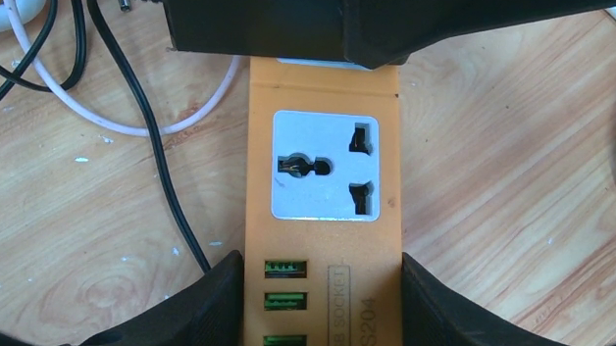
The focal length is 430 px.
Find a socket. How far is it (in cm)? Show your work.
Pixel: (325, 87)
Edge pixels: (245, 245), (401, 245)
Size in pixels = 401 - 245 = 156 px
Real size ≈ 4.8 cm
Distance from the camera = focal length × real size / size in pixels = 430 × 4.8 / 156 = 13.2 cm
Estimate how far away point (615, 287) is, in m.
0.18
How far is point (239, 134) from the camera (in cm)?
15.8
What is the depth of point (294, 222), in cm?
12.7
